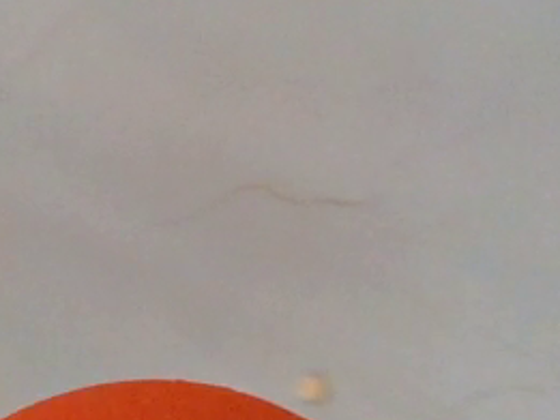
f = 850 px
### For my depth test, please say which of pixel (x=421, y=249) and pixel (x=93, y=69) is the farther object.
pixel (x=93, y=69)

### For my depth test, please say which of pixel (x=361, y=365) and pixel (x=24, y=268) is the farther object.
pixel (x=24, y=268)

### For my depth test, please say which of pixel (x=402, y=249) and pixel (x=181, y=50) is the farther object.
pixel (x=181, y=50)

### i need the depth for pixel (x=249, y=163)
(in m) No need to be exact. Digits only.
0.44

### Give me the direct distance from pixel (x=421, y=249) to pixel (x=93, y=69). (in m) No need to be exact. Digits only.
0.26

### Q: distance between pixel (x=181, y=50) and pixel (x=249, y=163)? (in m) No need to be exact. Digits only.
0.10

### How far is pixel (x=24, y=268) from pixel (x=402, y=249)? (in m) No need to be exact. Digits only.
0.23

